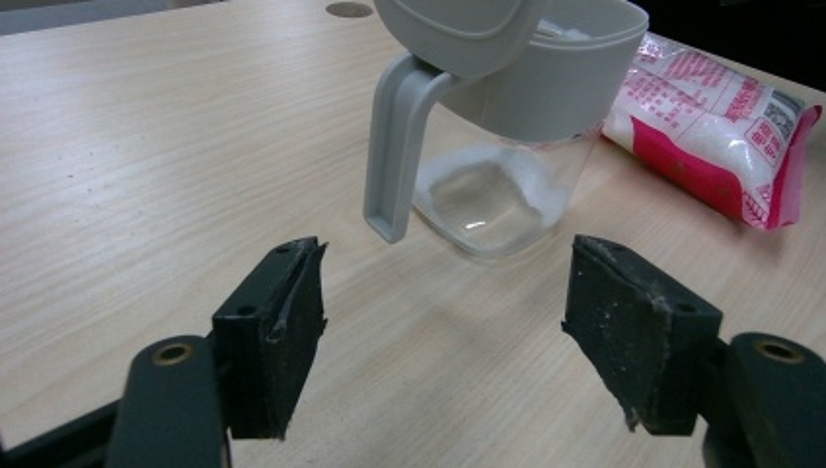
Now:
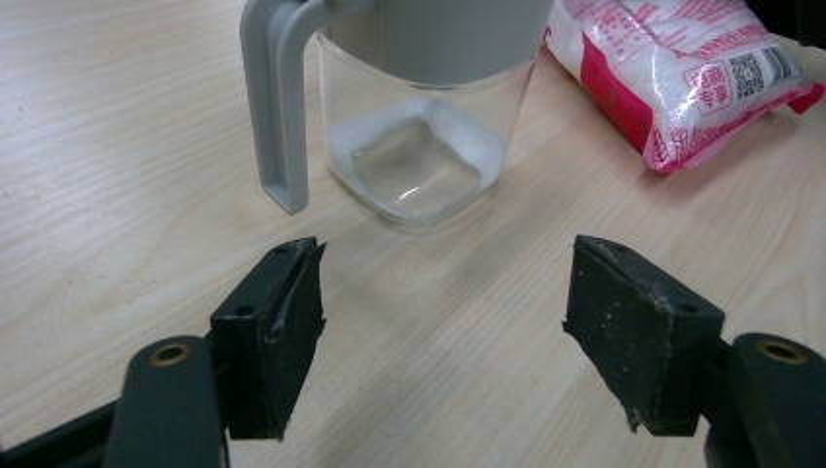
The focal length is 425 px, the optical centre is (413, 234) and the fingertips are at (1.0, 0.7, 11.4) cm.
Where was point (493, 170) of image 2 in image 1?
[556, 212]
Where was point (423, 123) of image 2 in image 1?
[495, 167]
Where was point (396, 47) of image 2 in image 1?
[497, 110]
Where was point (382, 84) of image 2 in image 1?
[472, 135]
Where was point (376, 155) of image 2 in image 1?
[450, 190]
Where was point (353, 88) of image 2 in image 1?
[443, 135]
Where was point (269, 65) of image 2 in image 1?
[393, 119]
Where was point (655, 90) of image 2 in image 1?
[730, 155]
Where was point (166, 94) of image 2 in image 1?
[264, 128]
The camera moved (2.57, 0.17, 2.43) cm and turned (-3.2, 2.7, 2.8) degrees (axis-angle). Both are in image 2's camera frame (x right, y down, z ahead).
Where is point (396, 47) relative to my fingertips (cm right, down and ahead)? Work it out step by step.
Same point in image 1: (497, 110)
Lens distortion: small
Corrected for the turn = (497, 110) rotated by (3.2, -2.7, -2.8) degrees = (471, 81)
Parallax in x = 471 - 396 = 75 px
Pixels from centre = 471 - 413 = 58 px
Depth = (focal length * move right - pixels from centre * move ahead) / parallax = (425 * 2.57 - 58 * 2.43) / 75 = (1092.25 - 140.94) / 75 = 951.31 / 75 = 12.7 cm
Right of the camera = (x - centre x) * depth / focal length = (396 - 413) * 12.7 / 425 = -0.5 cm
Down from the camera = (y - centre y) * depth / focal length = (47 - 234) * 12.7 / 425 = -5.6 cm
From the fingertips = (right, down, depth) - fingertips = (-0.5, -5.6, 12.7) - (1.0, 0.7, 11.4) = (-1.5, -6.3, 1.3) cm
If I closed now, would that point be between the fingertips? no
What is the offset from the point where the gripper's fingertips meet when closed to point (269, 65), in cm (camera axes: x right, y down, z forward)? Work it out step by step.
Same point in image 1: (393, 119)
Lens distortion: small
Corrected for the turn = (393, 119) rotated by (3.2, -2.7, -2.8) degrees = (366, 94)
Parallax in x = 366 - 269 = 97 px
Pixels from centre = 366 - 413 = -47 px
Depth = (focal length * move right - pixels from centre * move ahead) / parallax = (425 * 2.57 - (-47) * 2.43) / 97 = (1092.25 - (-114.21)) / 97 = 1206.46 / 97 = 12.4 cm
Right of the camera = (x - centre x) * depth / focal length = (269 - 413) * 12.4 / 425 = -4.2 cm
Down from the camera = (y - centre y) * depth / focal length = (65 - 234) * 12.4 / 425 = -4.9 cm
From the fingertips = (right, down, depth) - fingertips = (-4.2, -4.9, 12.4) - (1.0, 0.7, 11.4) = (-5.2, -5.6, 1.0) cm
If I closed now, would that point be between the fingertips? no
